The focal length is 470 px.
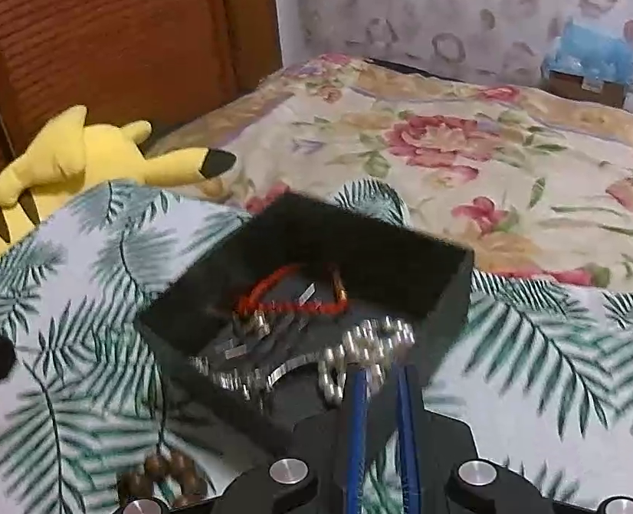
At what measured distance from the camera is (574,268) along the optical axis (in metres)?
0.65

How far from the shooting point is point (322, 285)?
30.2cm

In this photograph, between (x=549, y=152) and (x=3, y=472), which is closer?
(x=3, y=472)

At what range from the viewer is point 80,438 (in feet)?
0.79

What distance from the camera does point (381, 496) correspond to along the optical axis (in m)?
0.20

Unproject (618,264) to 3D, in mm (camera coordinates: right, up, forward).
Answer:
(482, -11, 648)

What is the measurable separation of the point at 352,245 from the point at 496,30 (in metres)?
1.85

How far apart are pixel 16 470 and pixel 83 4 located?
101.3 centimetres

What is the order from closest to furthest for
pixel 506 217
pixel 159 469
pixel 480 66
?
pixel 159 469 < pixel 506 217 < pixel 480 66

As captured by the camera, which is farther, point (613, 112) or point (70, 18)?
point (613, 112)

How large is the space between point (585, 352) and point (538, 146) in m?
0.88

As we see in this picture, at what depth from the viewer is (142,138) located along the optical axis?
93.4 centimetres

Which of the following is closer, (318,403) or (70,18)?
(318,403)

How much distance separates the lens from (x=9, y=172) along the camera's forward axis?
2.087 feet

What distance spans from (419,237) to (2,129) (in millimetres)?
976

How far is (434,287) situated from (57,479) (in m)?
0.24

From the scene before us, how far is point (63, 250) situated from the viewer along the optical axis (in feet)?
1.28

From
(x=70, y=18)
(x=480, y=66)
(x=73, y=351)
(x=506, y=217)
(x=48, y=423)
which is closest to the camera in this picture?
(x=48, y=423)

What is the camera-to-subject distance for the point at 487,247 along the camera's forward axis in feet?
2.37

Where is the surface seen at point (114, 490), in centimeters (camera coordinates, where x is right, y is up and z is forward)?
(-11.1, -12.2, 21.3)

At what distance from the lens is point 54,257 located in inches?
15.12

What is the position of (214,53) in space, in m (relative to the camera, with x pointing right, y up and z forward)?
(-0.312, 0.593, 1.277)

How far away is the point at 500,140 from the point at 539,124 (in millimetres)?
148
